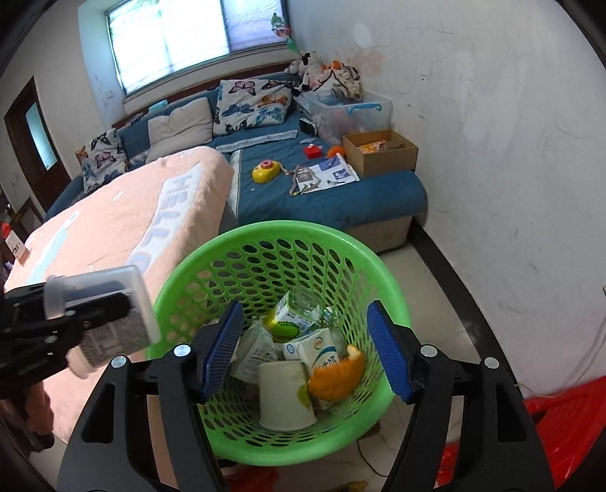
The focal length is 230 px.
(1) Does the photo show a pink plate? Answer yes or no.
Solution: no
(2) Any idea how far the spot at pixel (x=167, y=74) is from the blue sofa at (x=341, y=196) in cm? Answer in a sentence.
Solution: I get 254.9 cm.
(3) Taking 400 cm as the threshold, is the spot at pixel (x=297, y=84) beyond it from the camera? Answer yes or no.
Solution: no
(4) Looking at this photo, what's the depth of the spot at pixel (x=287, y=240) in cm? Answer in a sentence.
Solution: It's roughly 30.1 cm from the lens.
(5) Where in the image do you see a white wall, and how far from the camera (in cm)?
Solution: (x=492, y=151), 45.9 cm
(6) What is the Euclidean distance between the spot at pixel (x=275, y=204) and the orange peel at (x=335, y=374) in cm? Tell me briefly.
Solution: Approximately 67.0 cm.
